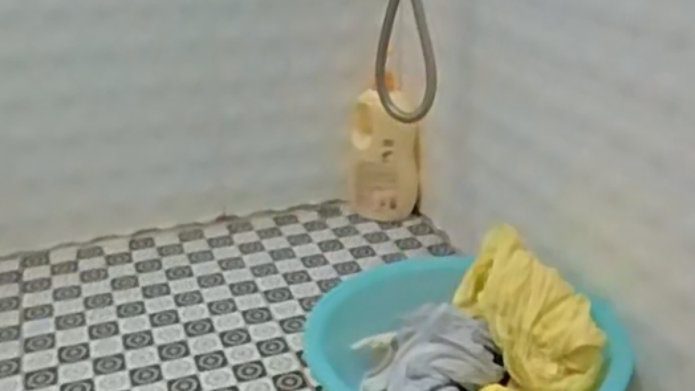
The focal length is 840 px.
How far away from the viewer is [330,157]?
1311mm

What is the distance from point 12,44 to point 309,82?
1.298 ft

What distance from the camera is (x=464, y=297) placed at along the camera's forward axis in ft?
2.986

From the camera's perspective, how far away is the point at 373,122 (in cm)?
120.8

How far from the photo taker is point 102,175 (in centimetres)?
116.9

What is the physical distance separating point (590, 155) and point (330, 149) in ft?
1.730

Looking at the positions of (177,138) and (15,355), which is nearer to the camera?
(15,355)

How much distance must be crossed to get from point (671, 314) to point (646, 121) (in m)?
0.189

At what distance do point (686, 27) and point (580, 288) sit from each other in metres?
0.332

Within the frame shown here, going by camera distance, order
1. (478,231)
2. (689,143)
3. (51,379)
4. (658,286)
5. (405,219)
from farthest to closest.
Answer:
(405,219) → (478,231) → (51,379) → (658,286) → (689,143)

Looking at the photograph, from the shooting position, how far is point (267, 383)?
37.96 inches

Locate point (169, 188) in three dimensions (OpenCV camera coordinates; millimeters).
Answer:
(-252, -10, 1204)

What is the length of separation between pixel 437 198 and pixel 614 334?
0.402 m

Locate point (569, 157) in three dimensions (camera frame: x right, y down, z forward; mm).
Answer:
(236, -41, 885)

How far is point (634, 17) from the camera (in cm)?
74.9

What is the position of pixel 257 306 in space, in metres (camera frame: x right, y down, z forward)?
(-0.114, 0.142, 1.097)

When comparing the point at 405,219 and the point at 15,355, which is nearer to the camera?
the point at 15,355

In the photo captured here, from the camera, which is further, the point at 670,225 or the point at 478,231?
the point at 478,231

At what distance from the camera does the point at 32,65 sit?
107.9cm

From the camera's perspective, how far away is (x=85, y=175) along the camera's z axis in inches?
45.91

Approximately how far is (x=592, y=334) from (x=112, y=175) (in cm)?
68.9

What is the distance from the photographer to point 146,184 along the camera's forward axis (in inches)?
46.68

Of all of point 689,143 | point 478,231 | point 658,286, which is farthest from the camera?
point 478,231
